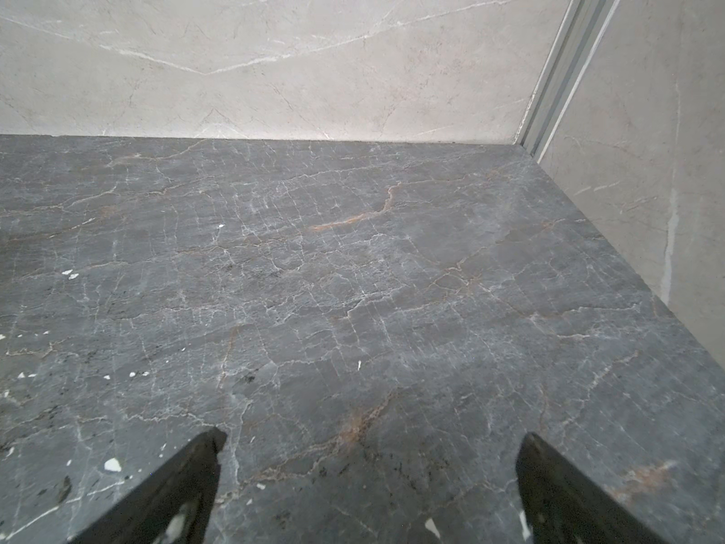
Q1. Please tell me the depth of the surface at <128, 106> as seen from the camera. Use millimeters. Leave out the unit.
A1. 370

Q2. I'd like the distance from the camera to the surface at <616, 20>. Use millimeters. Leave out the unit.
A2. 340

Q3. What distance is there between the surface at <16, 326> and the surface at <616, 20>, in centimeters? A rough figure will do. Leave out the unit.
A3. 61

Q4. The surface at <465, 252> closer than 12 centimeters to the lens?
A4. No

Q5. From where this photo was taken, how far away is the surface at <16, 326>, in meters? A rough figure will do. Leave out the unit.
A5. 0.20

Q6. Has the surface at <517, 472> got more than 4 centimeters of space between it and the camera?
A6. Yes

